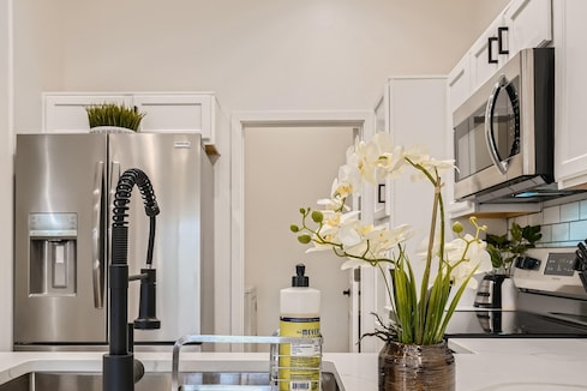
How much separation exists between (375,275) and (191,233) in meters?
1.08

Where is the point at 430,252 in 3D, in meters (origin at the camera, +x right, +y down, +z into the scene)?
(0.22, 0.09, 1.03)

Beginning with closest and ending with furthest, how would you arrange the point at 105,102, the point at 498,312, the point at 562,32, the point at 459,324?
the point at 562,32 → the point at 459,324 → the point at 498,312 → the point at 105,102

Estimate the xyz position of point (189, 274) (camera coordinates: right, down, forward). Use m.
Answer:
(-0.51, 0.39, 3.07)

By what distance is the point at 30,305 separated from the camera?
3.02 meters

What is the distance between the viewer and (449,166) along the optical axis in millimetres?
1011

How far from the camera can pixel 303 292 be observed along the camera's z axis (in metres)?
1.05

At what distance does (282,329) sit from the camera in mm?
1054

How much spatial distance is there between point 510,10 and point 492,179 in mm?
585

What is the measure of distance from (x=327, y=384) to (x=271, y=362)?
46cm

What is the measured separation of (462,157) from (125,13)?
237 centimetres

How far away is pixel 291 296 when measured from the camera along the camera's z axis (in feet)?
3.45

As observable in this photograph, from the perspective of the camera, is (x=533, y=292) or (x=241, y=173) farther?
(x=241, y=173)

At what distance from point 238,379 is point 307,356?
0.56m

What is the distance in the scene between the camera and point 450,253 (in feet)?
3.40

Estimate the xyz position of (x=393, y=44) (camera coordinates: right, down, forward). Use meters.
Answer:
(0.61, -0.92, 3.90)

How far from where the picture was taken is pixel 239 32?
3916 millimetres

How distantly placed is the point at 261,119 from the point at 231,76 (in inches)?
13.1

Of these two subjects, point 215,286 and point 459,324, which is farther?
point 215,286

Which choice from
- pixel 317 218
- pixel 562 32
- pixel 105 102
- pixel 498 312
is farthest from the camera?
pixel 105 102

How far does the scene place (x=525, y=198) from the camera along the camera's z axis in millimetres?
2616

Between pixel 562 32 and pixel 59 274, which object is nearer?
pixel 562 32

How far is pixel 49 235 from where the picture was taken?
304 cm
